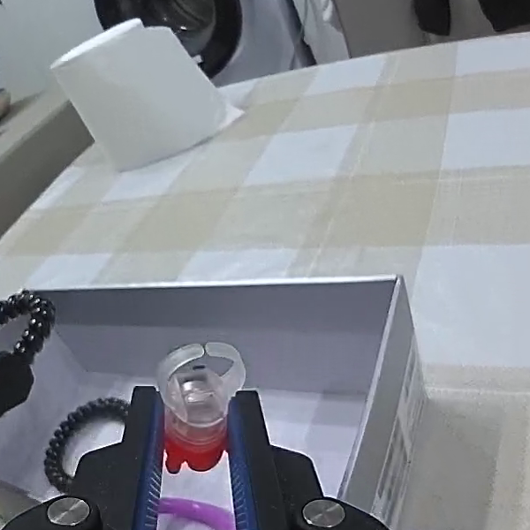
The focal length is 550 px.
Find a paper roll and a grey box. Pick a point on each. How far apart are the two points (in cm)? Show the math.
Paper roll: at (134, 83), depth ≈ 46.3 cm
Grey box: at (330, 351), depth ≈ 19.6 cm
Gap in the image plane ≈ 22.0 cm
Depth gap = 46.3 - 19.6 = 26.7 cm
Distance = √(gap in the image plane² + depth gap²) = √(22.0² + 26.7²) = 34.6 cm
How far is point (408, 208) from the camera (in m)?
0.290
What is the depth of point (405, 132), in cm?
35.5
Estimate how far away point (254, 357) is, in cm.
21.8
